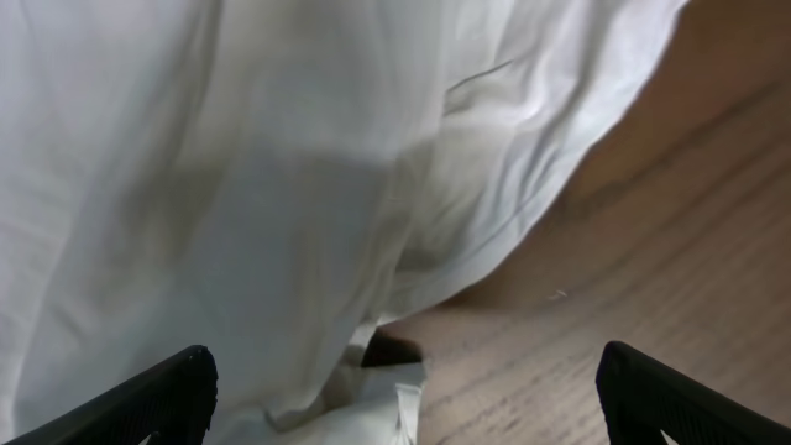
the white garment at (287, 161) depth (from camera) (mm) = 169
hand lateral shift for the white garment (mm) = left 47
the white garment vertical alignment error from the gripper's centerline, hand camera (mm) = up 21
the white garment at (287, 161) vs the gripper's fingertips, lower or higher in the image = higher
